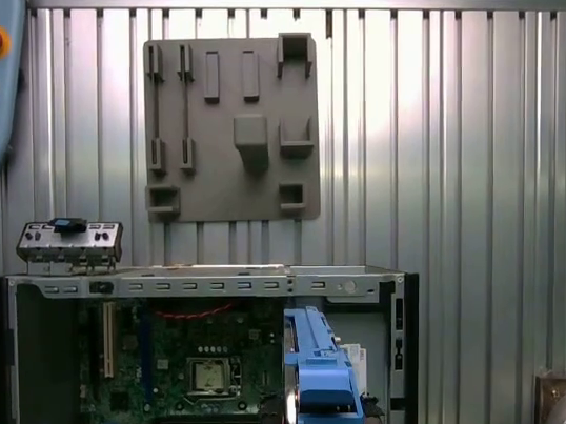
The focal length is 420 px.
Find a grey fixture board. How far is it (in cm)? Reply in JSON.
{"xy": [233, 102], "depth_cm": 49.7}
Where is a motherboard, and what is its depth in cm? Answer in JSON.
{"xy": [178, 372], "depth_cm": 49.4}
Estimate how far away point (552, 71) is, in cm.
51.6
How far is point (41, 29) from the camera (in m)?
0.498
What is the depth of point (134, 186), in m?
0.507
